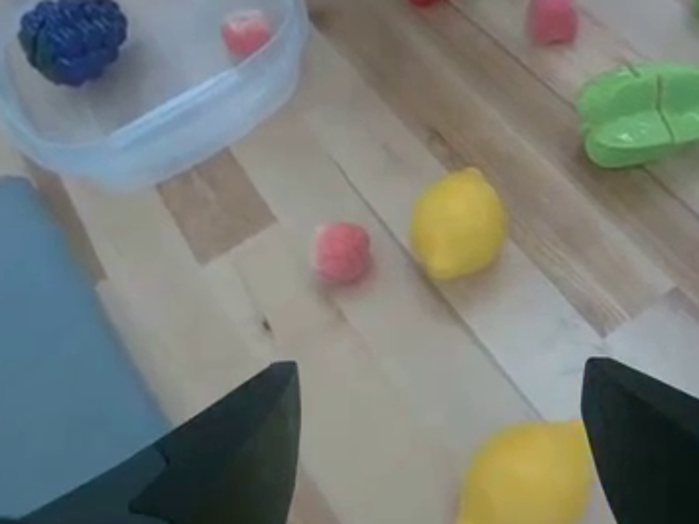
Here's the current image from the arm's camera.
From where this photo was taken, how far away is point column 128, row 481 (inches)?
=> 2.6
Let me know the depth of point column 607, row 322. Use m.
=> 0.279
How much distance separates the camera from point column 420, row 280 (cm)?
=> 30.6
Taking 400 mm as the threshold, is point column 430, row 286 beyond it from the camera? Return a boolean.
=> false
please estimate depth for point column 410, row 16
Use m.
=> 0.393
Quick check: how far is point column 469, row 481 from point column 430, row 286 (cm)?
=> 9.9
